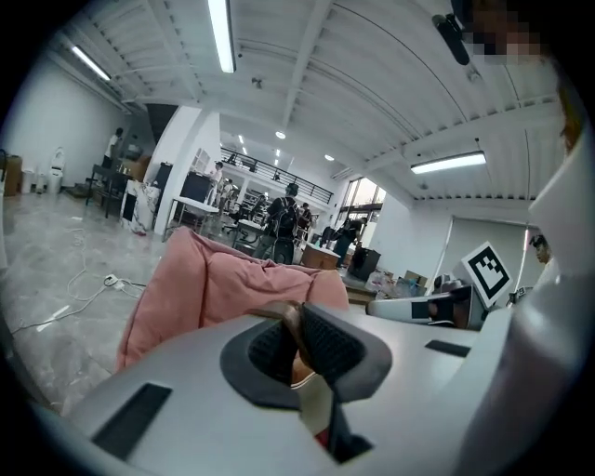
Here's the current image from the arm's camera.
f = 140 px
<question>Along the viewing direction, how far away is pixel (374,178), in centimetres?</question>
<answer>274.0 centimetres</answer>
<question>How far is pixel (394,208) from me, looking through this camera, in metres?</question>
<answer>3.745 metres</answer>
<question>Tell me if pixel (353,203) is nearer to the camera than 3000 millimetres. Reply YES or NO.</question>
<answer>NO</answer>
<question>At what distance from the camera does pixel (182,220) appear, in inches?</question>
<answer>82.6 inches</answer>
